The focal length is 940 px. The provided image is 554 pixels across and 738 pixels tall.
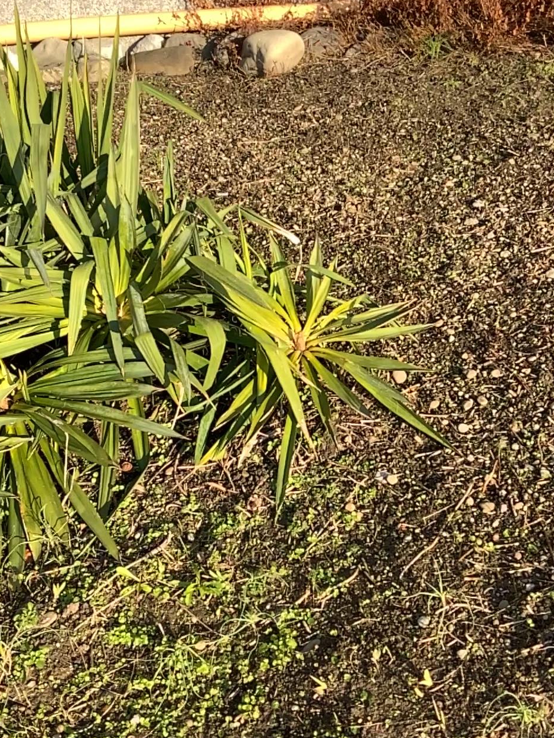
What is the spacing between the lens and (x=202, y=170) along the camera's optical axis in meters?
3.68

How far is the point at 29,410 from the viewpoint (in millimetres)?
2156

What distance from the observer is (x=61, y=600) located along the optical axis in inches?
73.6

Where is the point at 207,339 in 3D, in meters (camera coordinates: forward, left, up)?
(2.23, 0.17, 0.07)

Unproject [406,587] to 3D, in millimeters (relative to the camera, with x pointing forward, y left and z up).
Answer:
(1759, -243, -410)

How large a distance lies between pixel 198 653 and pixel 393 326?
992mm

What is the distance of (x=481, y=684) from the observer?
5.08 ft

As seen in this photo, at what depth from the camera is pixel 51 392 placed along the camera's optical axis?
214 centimetres

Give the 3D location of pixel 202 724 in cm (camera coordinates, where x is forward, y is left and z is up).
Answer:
(159, 13, -60)

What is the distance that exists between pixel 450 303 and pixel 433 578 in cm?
107

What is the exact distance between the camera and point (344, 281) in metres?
2.73

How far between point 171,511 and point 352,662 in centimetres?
57

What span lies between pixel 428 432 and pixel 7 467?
959 mm

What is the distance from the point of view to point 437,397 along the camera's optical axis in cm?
224

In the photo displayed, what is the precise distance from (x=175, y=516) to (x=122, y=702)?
0.46 m

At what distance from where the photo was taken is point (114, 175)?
2.29 metres

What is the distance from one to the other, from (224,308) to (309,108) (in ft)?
7.37

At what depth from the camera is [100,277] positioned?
2.25m
